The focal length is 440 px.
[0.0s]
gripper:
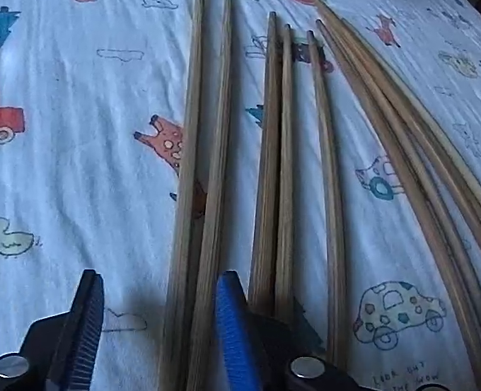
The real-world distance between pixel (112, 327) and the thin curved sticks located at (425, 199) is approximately 16.3 cm.
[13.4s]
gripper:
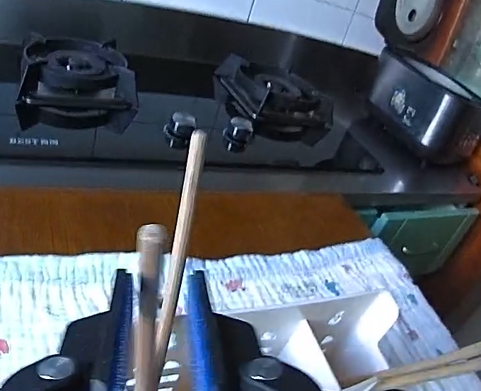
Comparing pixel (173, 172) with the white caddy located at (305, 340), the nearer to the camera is the white caddy located at (305, 340).
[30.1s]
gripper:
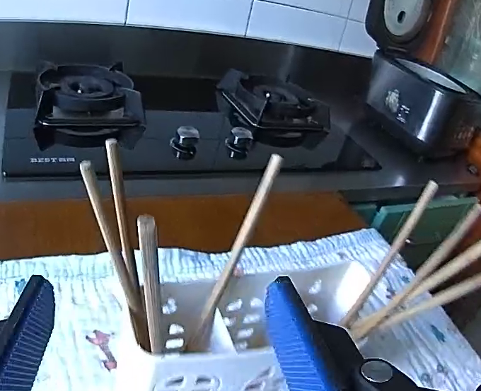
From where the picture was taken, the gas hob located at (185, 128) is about 77.3 cm away.
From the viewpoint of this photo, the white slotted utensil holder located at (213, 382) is 26.9 cm away.
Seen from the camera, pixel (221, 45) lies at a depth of 109.1 cm.
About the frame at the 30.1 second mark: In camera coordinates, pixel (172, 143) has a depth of 78.0 cm.
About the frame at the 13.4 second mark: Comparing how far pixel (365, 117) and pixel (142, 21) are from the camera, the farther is pixel (365, 117).
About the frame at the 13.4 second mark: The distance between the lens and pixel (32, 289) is 36.2 cm.
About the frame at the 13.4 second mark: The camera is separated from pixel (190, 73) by 95.6 cm.
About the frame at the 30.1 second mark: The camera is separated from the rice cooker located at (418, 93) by 98.0 cm.
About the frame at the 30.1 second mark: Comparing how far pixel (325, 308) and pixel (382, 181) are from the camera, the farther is pixel (382, 181).
